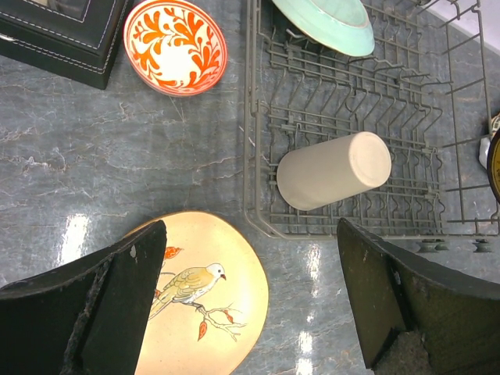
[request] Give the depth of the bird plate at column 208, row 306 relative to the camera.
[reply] 36.6 centimeters.
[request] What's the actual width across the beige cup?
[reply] 6.9 centimeters.
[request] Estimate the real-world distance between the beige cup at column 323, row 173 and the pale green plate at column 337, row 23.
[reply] 21.4 centimeters.
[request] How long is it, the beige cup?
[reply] 14.5 centimeters.
